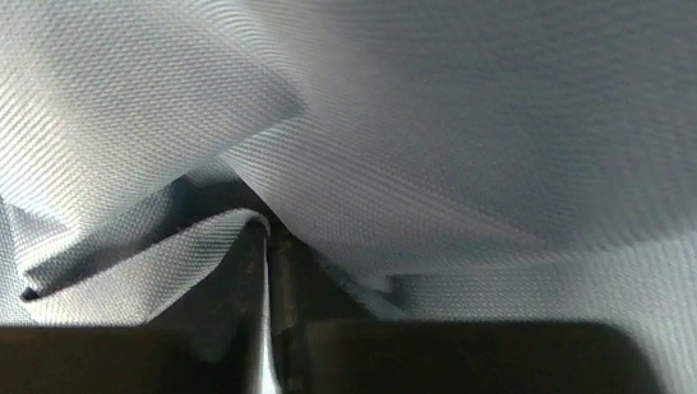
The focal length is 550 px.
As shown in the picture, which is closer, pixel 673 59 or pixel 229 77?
pixel 673 59

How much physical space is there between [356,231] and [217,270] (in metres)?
0.037

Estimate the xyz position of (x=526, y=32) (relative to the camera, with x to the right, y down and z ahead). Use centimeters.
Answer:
(3.0, -2.8, 9.6)

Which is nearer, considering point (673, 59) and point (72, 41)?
point (673, 59)

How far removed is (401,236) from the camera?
0.126 meters

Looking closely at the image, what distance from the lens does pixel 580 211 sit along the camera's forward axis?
0.113m

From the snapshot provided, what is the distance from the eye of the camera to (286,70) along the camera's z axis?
4.61 inches

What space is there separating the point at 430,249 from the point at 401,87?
0.038 m

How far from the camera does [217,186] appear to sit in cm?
13.6

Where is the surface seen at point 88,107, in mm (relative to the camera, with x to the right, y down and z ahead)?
(-62, -21, 125)

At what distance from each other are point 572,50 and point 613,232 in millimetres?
39

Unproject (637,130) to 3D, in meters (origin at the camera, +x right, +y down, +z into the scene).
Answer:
(0.049, -0.012, 0.101)

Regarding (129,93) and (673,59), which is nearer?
(673,59)

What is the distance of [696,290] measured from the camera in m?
0.117

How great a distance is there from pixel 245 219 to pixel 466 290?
55mm

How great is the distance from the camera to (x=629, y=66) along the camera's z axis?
0.315 feet

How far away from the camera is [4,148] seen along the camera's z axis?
0.131 metres

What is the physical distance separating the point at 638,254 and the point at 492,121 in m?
0.040

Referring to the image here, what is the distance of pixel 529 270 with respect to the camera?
0.415 ft

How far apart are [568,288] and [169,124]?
0.096m

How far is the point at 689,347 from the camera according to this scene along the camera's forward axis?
0.405 ft
